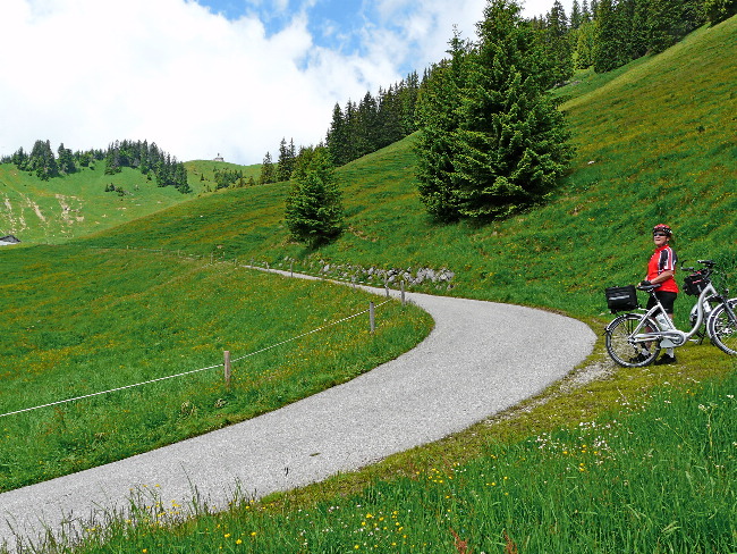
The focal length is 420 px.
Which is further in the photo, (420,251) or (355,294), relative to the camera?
(420,251)

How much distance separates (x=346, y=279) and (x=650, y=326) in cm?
2663

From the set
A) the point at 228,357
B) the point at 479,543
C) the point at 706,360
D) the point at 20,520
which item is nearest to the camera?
the point at 479,543

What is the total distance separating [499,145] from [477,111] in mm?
3951

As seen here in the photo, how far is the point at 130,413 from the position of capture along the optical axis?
10414 millimetres

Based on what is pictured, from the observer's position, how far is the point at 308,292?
28.4 m

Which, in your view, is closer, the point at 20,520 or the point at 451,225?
the point at 20,520

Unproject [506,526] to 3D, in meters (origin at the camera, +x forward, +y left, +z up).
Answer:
(3.22, -1.05, -1.90)

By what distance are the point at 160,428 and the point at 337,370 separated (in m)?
4.69

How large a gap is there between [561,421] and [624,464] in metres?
3.02

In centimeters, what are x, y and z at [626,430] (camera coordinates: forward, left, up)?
(528, -322, -192)

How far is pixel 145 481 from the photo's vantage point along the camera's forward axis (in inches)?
283

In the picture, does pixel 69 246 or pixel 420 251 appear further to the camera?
pixel 69 246

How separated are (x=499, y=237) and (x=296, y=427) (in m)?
22.5

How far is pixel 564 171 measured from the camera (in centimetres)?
3197

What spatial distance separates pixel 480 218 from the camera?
31891mm

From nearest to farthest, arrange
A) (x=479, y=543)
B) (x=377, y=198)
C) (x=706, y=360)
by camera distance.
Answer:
(x=479, y=543) → (x=706, y=360) → (x=377, y=198)

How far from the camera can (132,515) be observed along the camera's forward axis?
4688 millimetres

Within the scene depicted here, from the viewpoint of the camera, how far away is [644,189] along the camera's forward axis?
25.0m

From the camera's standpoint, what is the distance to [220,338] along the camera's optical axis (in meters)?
22.0

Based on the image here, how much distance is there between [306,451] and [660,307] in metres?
8.17

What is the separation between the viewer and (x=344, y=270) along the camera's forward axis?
121 feet

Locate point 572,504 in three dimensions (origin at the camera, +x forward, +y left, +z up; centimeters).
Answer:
(338, -163, -182)
